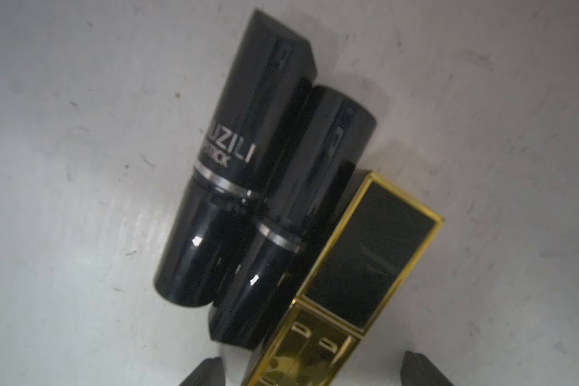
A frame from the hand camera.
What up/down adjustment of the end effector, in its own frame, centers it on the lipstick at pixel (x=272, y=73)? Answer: up: 9.2 cm
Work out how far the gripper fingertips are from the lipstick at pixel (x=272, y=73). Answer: approximately 9.3 cm
